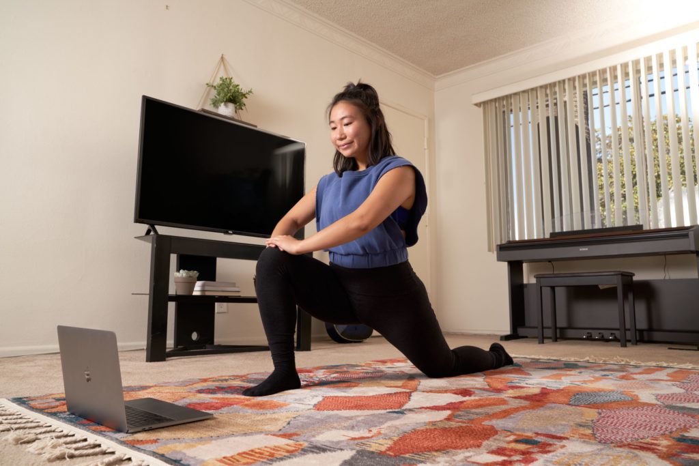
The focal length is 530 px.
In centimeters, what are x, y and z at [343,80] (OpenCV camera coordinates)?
(-5, -135, 468)

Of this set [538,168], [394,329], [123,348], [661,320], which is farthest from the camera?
[538,168]

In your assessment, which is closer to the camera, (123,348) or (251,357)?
(251,357)

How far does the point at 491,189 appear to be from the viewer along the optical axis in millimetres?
5082

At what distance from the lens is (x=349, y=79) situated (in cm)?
473

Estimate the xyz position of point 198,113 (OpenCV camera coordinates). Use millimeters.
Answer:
(-825, -654, 2896)

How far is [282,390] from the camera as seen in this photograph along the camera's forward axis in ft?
4.59

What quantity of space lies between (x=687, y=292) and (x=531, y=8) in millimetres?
2463

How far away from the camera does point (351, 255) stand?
1536 mm

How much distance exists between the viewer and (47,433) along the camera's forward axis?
0.91m

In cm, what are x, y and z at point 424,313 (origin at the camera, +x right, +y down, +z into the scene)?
(22, 23, 153)

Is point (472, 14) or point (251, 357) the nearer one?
point (251, 357)

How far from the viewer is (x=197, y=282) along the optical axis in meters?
2.73

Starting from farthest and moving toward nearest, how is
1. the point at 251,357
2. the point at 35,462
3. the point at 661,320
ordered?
the point at 661,320 → the point at 251,357 → the point at 35,462

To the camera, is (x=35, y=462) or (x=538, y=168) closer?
(x=35, y=462)

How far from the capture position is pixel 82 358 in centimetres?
101

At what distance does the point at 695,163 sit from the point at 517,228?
1.46m

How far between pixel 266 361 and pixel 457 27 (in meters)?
3.49

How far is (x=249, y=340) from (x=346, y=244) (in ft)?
7.58

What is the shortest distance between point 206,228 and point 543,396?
81.0 inches

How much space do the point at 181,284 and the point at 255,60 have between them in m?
1.97

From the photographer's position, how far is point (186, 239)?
2.56 m

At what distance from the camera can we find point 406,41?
4863mm
